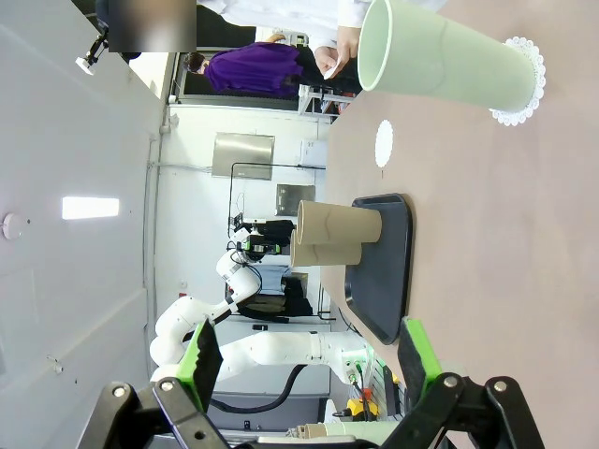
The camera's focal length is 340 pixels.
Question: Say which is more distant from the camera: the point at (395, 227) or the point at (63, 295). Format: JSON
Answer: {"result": "point at (63, 295)"}

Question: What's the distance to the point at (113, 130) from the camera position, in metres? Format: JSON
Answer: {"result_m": 2.90}

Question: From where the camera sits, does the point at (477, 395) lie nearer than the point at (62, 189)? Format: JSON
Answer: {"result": true}

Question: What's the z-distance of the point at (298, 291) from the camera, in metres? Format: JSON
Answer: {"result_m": 4.36}

